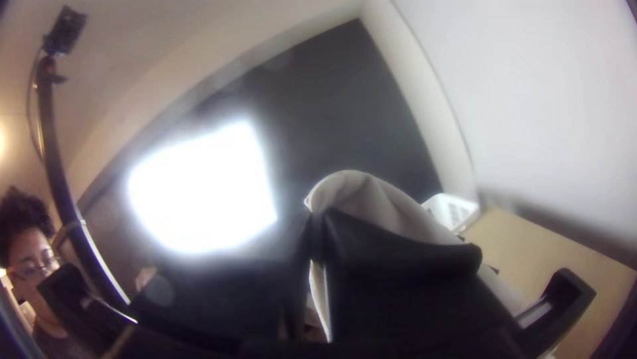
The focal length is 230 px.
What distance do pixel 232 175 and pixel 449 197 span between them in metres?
1.125

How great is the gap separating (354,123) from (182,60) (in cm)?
132.8

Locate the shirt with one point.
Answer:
[379,203]

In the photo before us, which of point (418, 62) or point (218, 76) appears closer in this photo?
point (418, 62)

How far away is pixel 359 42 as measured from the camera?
1.611 m

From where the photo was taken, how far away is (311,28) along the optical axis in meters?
1.429

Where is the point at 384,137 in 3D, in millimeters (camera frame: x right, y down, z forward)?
(495, -116, 1683)

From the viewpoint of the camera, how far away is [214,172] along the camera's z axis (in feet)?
3.561

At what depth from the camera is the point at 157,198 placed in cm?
104.8

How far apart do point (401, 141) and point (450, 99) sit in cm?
65.2

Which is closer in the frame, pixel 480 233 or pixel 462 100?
pixel 480 233

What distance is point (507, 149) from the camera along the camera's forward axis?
2.512 ft

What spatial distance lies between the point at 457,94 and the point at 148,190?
177.9 cm

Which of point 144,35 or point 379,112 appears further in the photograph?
point 379,112

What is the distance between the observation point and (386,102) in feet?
5.449

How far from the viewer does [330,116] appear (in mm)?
1646

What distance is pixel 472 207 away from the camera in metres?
0.816

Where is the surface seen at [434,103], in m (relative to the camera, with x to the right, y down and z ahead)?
(0.724, -0.307, 1.276)
